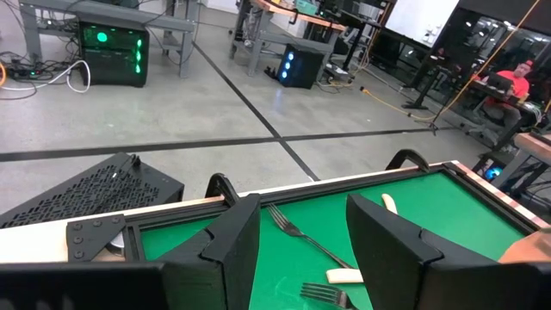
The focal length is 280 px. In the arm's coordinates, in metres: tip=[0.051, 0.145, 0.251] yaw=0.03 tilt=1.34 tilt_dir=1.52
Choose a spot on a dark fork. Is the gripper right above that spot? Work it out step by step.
Dark fork: pixel (296, 232)
Spot straight below the gripper: below the picture
Error right in the picture ≈ 0.106 m
Error up in the picture ≈ 0.232 m
Picture right, in the arm's axes = (cos(yaw), sin(yaw)) = (cos(0.03), sin(0.03)) = (1.000, 0.030)
Picture up, in the arm's axes = (-sin(yaw), cos(yaw)) = (-0.030, 1.000)
Move = error right · picture right + error up · picture up = 0.106 · (1.000, 0.030) + 0.232 · (-0.030, 1.000) = (0.099, 0.235) m
New position = tip + move = (0.051, 0.145) + (0.099, 0.235) = (0.150, 0.380) m
Distance to move = √(0.099² + 0.235²) = 0.255 m
Lined up (within 0.02 m)? 0.255 ≥ 0.02, so no
